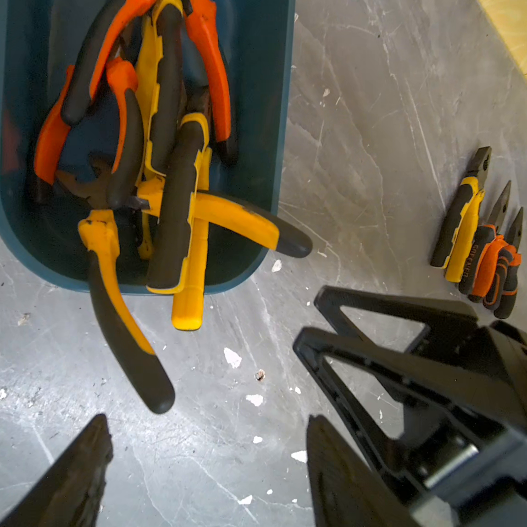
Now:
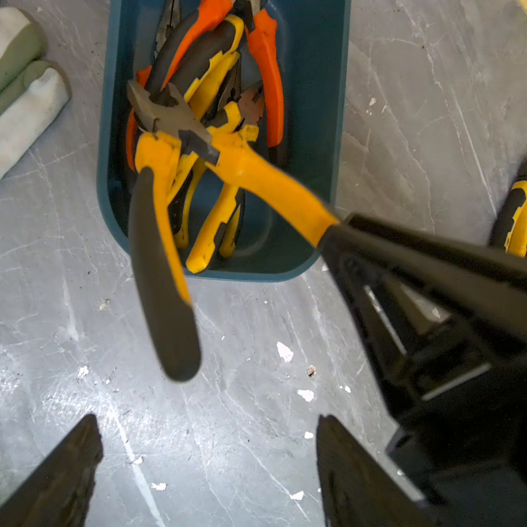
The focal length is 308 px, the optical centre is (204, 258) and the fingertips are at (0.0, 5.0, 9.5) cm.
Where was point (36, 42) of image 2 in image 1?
out of view
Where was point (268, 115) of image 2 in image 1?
[214, 108]
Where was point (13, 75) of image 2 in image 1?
out of view
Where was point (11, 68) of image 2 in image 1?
out of view
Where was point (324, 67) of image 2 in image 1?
[268, 54]
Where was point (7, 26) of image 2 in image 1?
out of view
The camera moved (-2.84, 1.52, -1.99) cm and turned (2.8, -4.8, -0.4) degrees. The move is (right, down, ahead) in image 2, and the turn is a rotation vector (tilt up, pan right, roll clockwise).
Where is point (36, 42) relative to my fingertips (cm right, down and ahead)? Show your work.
In image 1: out of view, so can't triangulate
Depth by eye: about 20.5 cm
Right of the camera: about -11.2 cm
Down from the camera: about -13.5 cm
From the fingertips = (right, down, depth) - fingertips = (-11.2, -13.5, 20.5) - (0.0, 5.0, 9.5) = (-11.2, -18.5, 11.0) cm
If I closed now, would that point be between the fingertips? no
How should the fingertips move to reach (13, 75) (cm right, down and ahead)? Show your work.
In image 1: out of view, so can't triangulate
Depth by eye: about 19.9 cm
Right of the camera: about -12.4 cm
Down from the camera: about -11.1 cm
From the fingertips = (right, down, depth) - fingertips = (-12.4, -11.1, 19.9) - (0.0, 5.0, 9.5) = (-12.4, -16.1, 10.4) cm
If I closed now, would that point be between the fingertips? no
